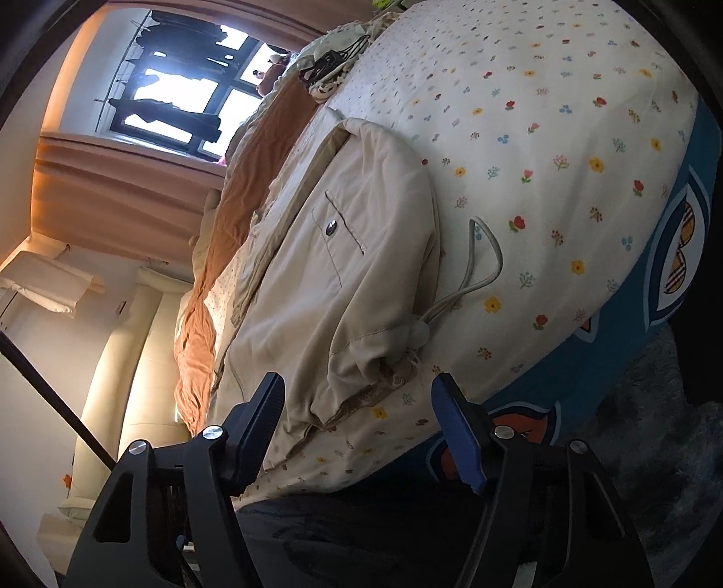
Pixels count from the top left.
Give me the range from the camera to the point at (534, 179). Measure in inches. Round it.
4
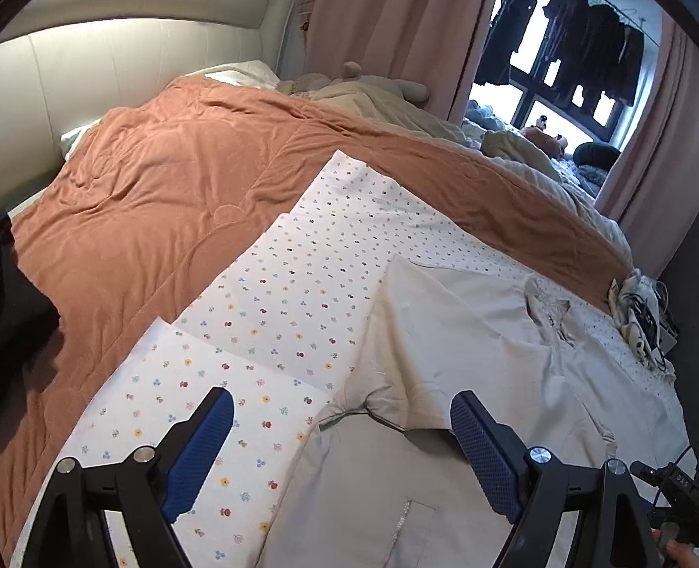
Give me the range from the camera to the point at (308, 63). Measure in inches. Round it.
45
